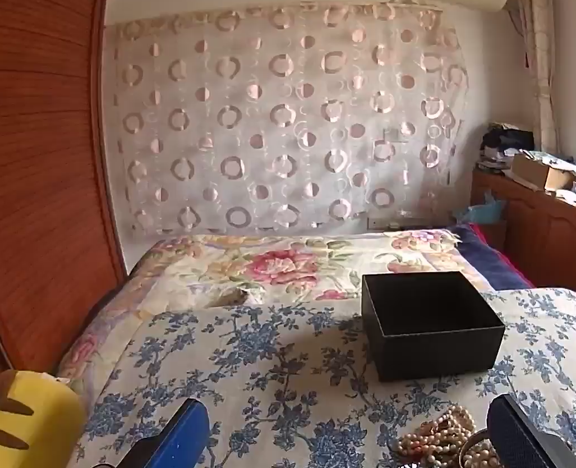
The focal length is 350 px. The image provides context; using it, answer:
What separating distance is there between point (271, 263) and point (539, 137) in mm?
1852

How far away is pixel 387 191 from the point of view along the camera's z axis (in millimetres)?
2195

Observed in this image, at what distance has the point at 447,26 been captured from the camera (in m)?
1.843

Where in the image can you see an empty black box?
[430, 330]

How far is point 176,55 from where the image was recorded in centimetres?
191.2

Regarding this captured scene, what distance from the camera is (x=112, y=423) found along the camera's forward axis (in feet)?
0.894

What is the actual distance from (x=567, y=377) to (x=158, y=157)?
89.42 inches

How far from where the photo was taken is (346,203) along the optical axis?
2.235 meters

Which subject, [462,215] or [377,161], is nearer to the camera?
[462,215]

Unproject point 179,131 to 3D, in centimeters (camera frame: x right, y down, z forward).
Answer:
(-69.9, -66.8, 205.9)

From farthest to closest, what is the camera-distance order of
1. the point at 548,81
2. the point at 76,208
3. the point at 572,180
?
the point at 548,81
the point at 572,180
the point at 76,208

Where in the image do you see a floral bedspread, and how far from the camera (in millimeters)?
(293, 263), 1297 millimeters

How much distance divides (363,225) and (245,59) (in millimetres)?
1339

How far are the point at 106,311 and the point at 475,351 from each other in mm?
974

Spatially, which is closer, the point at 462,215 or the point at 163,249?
the point at 163,249

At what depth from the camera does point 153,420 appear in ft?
0.908

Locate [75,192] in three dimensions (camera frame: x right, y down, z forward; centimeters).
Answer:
(-73.4, -17.6, 102.4)

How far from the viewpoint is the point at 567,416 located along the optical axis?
0.210 metres

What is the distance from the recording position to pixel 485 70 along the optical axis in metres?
1.938

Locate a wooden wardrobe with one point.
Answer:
(29,145)
